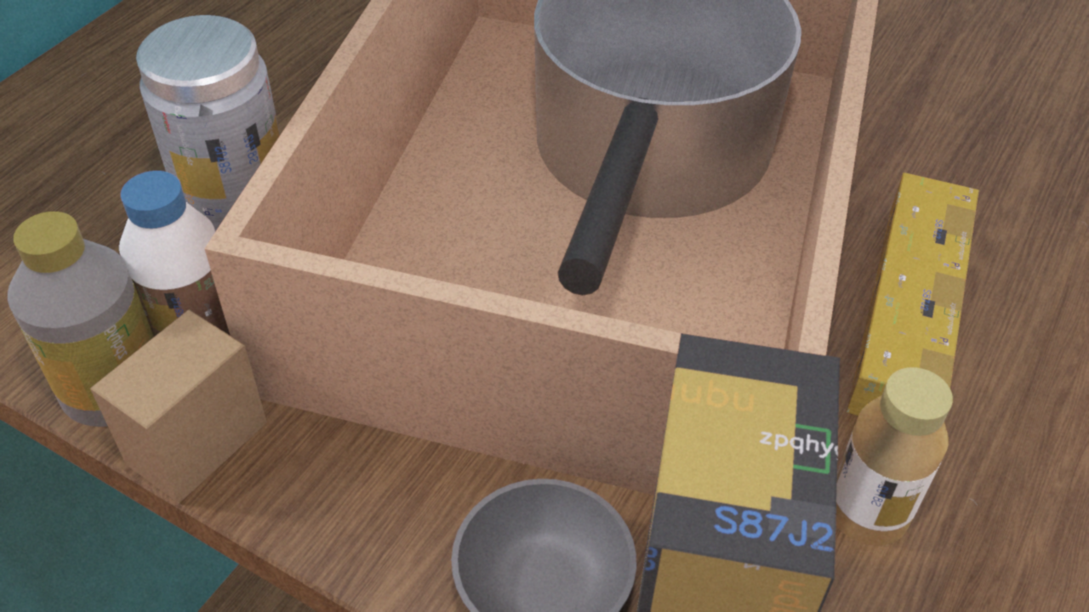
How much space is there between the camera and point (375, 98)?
2.309 ft

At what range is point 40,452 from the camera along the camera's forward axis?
3.435ft

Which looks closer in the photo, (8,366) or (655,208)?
(8,366)

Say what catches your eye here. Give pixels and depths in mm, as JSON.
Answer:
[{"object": "box", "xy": [744, 482], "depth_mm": 419}]

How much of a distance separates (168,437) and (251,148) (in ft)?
0.557

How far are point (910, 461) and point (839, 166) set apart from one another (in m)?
0.163

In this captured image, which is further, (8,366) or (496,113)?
(496,113)

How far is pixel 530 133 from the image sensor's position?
2.605 ft

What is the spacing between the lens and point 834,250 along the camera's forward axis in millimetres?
558

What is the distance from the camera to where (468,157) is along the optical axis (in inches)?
30.57

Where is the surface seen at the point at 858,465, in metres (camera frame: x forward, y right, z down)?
(0.552, 0.153, 0.078)

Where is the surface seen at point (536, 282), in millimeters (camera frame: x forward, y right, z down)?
(700, -5, -14)

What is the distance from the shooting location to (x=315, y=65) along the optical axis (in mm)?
847

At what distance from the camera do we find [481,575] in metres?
0.560

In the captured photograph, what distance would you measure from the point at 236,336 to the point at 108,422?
77 mm

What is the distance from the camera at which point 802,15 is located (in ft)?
2.656

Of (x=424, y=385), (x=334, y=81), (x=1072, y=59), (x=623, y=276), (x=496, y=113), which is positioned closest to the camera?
(x=424, y=385)

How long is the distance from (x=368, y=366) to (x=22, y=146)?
1.182 ft
